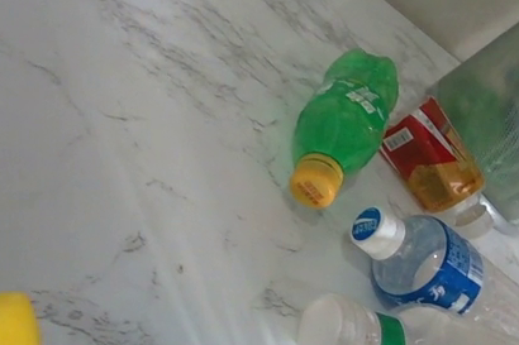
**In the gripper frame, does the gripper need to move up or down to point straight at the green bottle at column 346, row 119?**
down

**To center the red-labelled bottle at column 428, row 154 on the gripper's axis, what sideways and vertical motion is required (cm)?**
11.9 right; 12.5 down

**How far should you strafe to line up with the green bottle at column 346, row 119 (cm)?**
3.8 right

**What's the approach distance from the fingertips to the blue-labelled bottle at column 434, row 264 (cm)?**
17.8

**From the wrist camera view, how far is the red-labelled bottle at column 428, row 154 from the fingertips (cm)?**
34.9

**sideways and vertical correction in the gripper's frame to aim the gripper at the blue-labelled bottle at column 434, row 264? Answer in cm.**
9.4 right; 13.7 down

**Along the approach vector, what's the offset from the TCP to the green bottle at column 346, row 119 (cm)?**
23.5

